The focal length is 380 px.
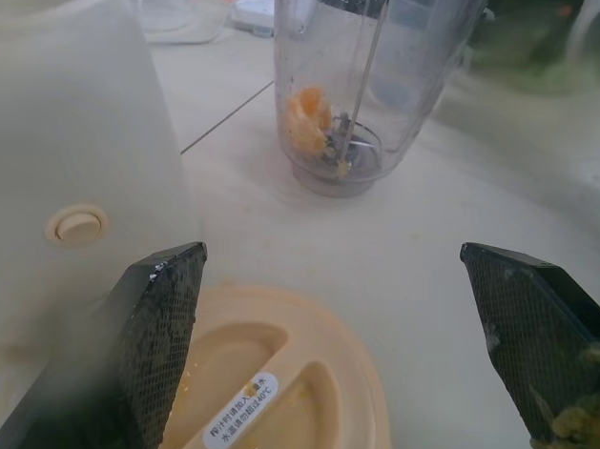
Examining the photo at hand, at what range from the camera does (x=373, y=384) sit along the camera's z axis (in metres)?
0.18

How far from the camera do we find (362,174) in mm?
277

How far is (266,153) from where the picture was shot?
328mm

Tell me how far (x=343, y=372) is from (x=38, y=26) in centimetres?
18.0

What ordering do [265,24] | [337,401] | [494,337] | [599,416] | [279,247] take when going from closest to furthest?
[599,416], [494,337], [337,401], [279,247], [265,24]

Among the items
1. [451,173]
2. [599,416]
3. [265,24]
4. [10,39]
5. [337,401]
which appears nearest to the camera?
[599,416]

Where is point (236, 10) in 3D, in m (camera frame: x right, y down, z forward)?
(-0.081, -0.272, 0.473)

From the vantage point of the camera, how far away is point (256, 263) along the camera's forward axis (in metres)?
0.25

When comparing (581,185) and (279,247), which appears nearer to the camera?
(279,247)

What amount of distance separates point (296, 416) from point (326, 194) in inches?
6.64

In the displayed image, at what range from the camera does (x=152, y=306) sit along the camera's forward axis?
6.6 centimetres

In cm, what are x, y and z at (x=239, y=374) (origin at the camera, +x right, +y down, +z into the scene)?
(-2.9, 7.2, 18.0)

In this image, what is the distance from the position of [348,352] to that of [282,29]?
188mm

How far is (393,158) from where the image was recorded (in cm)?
27.9

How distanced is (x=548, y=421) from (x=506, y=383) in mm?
12

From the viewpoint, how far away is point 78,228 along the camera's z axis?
150 millimetres

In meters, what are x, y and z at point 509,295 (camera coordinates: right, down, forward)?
(0.044, 0.015, 0.078)

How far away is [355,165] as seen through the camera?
268mm

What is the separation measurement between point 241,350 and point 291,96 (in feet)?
0.52

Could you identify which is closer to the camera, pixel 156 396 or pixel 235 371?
pixel 156 396

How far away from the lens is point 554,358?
0.216 ft

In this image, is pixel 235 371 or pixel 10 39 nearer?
pixel 10 39
